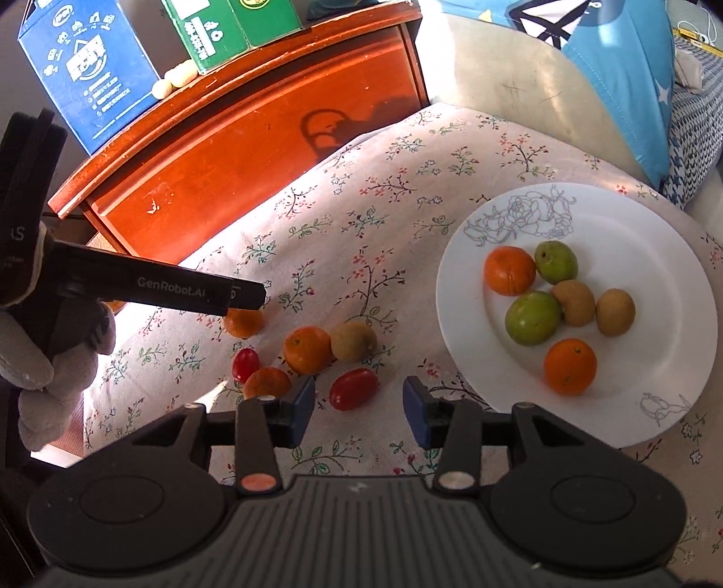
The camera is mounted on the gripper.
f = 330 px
What's the camera depth reading for the surface at <499, 426>? No need to be exact. Answer in a sentence.
The range from the camera to the surface at <499, 426> is 0.08 metres.
The surface at <449, 24> and the surface at <540, 395>: which one is nearer to the camera? Answer in a sentence.
The nearer to the camera, of the surface at <449, 24> and the surface at <540, 395>, is the surface at <540, 395>.
How far back from the lens is the surface at <429, 196>? No need to be exact. Answer in a sentence.
Along the camera's viewing axis, the surface at <429, 196> is 0.29 metres out.
Let me know the depth of the surface at <567, 362>. No need to be exact. Answer in a sentence.
From where the picture was taken, the surface at <567, 362> is about 0.14 metres away.
Which of these two is further from the camera: the surface at <164, 272>, the surface at <605, 190>? Answer in a sentence.
Of the pair the surface at <164, 272> and the surface at <605, 190>, the one farther out is the surface at <605, 190>.
